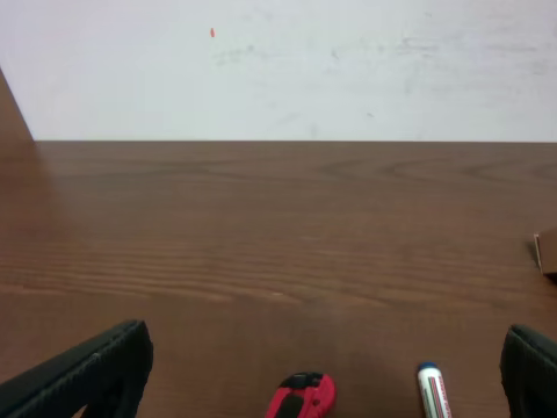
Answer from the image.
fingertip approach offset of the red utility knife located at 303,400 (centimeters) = 9.1
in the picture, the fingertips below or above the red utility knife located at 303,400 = above
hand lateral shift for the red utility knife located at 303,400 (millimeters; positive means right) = -12
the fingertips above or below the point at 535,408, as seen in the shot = above
